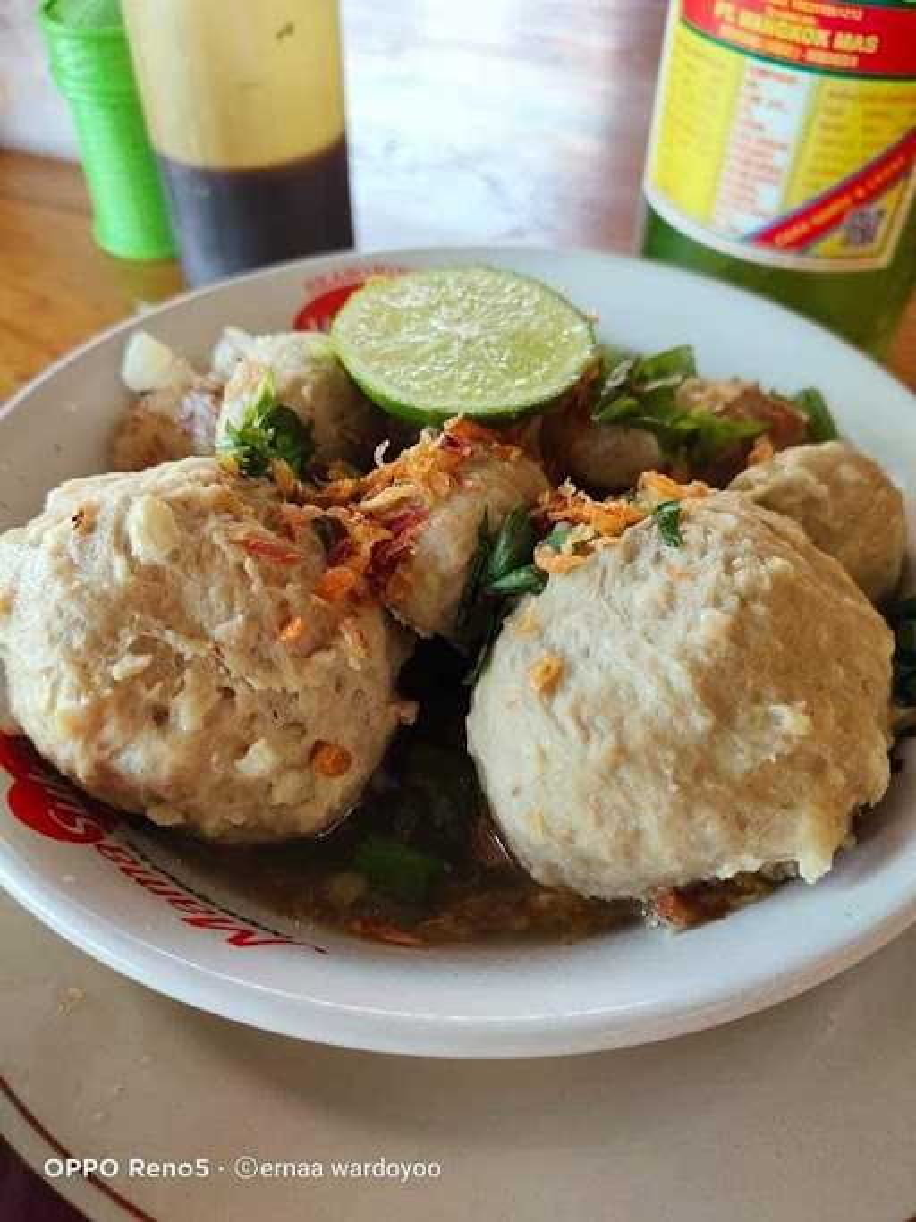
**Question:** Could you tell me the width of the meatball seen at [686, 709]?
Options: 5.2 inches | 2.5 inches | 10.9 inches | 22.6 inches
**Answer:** 2.5 inches

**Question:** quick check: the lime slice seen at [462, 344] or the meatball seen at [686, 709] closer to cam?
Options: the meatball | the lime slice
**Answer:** the meatball

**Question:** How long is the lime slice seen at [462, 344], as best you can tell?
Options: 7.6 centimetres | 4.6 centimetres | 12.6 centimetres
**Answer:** 4.6 centimetres

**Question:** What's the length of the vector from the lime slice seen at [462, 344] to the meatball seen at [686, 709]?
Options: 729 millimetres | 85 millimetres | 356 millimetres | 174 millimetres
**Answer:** 85 millimetres

